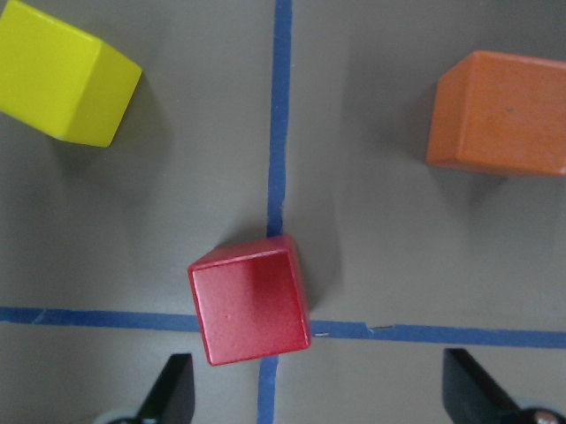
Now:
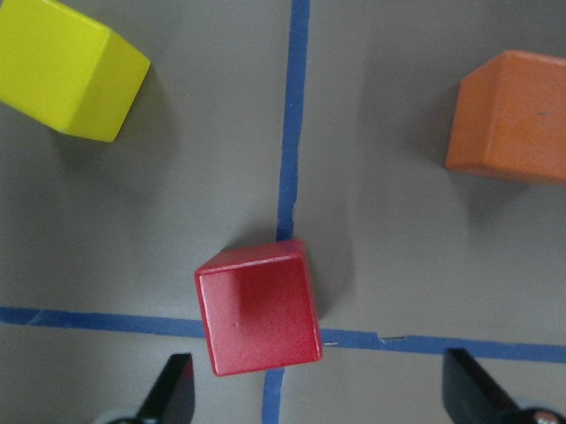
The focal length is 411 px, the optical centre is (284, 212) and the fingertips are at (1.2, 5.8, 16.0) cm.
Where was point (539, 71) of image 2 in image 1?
[507, 69]
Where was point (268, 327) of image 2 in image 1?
[259, 318]
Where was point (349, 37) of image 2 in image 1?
[331, 41]
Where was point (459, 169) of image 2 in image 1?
[438, 164]
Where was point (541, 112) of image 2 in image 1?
[509, 108]
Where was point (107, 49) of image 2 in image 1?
[99, 59]
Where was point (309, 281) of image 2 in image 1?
[298, 274]
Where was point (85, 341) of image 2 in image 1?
[87, 338]
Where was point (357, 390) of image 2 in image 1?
[348, 378]
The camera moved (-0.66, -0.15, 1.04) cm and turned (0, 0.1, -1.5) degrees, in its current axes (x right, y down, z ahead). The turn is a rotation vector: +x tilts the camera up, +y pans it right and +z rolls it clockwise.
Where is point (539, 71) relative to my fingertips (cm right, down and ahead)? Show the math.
In image 1: (507, 69)
Lens distortion: small
With the camera's turn undone = (507, 69) rotated by (0, -0.1, 1.5) degrees = (510, 75)
Shift in x = 510 - 539 = -29 px
Pixels from centre = 510 - 284 = 226 px
Depth = (focal length · move right - pixels from centre · move ahead) / shift = (411 · (-0.66) - 226 · 1.04) / (-29) = (-271.26 - 235.04) / (-29) = -506.3 / (-29) = 17.5 cm
Right of the camera = (x - centre x) · depth / focal length = (539 - 284) · 17.5 / 411 = 10.9 cm
Down from the camera = (y - centre y) · depth / focal length = (71 - 212) · 17.5 / 411 = -6.0 cm
From the fingertips = (right, down, depth) - fingertips = (10.9, -6.0, 17.5) - (1.2, 5.8, 16.0) = (9.7, -11.8, 1.5) cm
Would the fingertips close on that exact spot? no
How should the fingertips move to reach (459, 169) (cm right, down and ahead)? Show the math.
In image 1: (438, 164)
Lens distortion: small
With the camera's turn undone = (438, 164) rotated by (0, -0.1, 1.5) degrees = (438, 168)
Shift in x = 438 - 459 = -21 px
Pixels from centre = 438 - 284 = 154 px
Depth = (focal length · move right - pixels from centre · move ahead) / shift = (411 · (-0.66) - 154 · 1.04) / (-21) = (-271.26 - 160.16) / (-21) = -431.42 / (-21) = 20.5 cm
Right of the camera = (x - centre x) · depth / focal length = (459 - 284) · 20.5 / 411 = 8.7 cm
Down from the camera = (y - centre y) · depth / focal length = (169 - 212) · 20.5 / 411 = -2.1 cm
From the fingertips = (right, down, depth) - fingertips = (8.7, -2.1, 20.5) - (1.2, 5.8, 16.0) = (7.5, -7.9, 4.5) cm
Would the fingertips close on that exact spot? no
